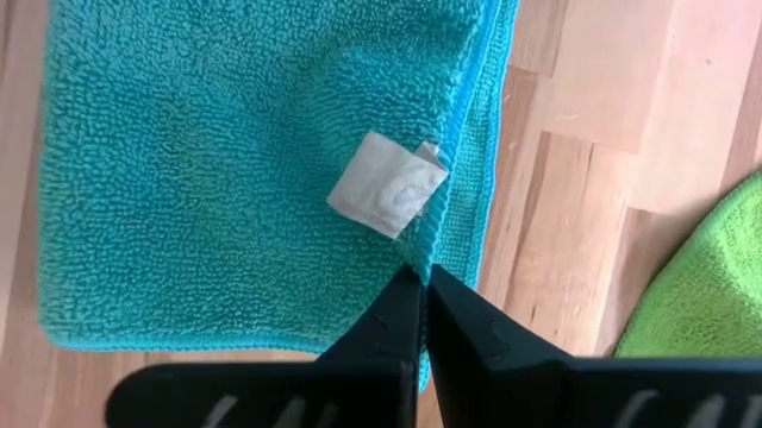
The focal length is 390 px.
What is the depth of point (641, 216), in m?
0.168
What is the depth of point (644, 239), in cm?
16.9
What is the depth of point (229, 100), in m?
0.130
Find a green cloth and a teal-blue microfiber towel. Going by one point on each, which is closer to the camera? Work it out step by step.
Green cloth: pixel (697, 319), depth ~ 17.1 cm
Teal-blue microfiber towel: pixel (218, 96), depth ~ 13.0 cm
Depths: 13.0 < 17.1
Closer: teal-blue microfiber towel
